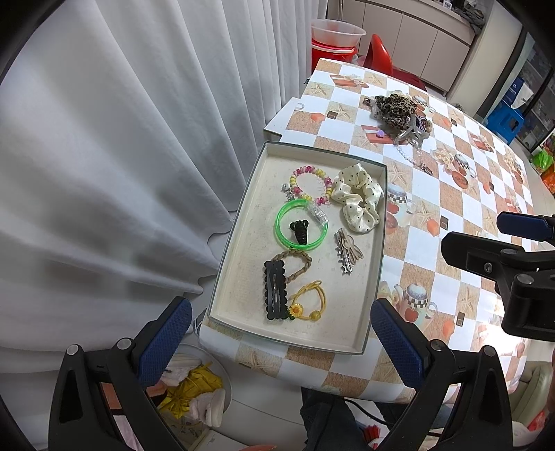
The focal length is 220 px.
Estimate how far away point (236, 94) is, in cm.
50.7
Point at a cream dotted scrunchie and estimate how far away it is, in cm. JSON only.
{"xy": [363, 220], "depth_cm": 30.7}
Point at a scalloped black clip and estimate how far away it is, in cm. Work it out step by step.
Position in the image: (274, 270)
Edges: (273, 261), (277, 318)
Apparent size = sqrt((277 - 273)**2 + (318 - 261)**2) = 57 px
Real size ~ 7.9 cm
Depth = focal length * real size / apparent size = 220 * 7.9 / 57 = 30.5 cm
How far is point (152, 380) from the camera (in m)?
0.06
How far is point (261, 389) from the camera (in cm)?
72.9
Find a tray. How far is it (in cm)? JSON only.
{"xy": [238, 306], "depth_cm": 29.6}
